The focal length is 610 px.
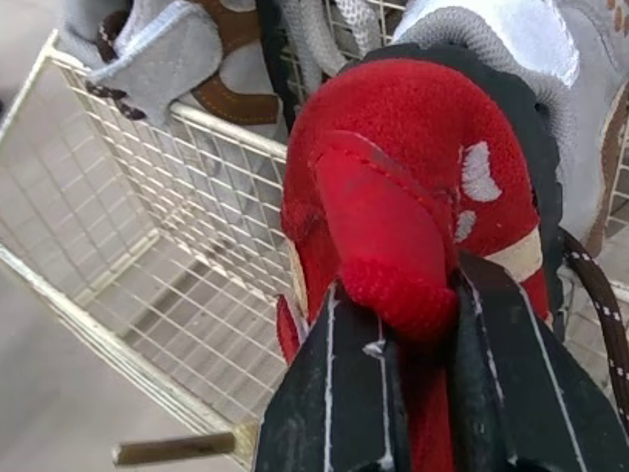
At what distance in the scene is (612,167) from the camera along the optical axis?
146mm

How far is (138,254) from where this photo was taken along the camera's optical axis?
0.327 meters

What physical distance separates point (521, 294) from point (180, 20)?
0.449 ft

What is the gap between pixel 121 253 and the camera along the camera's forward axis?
0.330 metres

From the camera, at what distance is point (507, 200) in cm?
10.5

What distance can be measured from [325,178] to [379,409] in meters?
0.037

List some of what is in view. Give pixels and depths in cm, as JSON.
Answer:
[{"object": "red shoe", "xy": [394, 195], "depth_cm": 8.1}]

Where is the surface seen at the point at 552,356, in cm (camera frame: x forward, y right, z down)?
(6.7, 2.7, 1.4)

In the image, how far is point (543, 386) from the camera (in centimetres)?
6.3

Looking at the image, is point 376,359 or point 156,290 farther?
point 156,290

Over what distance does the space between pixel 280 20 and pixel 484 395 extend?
173 millimetres

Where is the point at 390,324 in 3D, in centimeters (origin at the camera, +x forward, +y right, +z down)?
(7.2, 0.9, 1.0)

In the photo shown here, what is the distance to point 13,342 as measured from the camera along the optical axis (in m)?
0.310

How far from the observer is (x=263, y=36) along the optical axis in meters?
0.206

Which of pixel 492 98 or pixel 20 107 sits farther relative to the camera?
pixel 20 107

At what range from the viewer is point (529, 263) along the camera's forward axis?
0.369 ft

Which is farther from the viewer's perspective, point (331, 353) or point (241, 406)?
point (241, 406)

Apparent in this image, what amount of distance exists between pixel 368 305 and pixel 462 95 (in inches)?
1.77
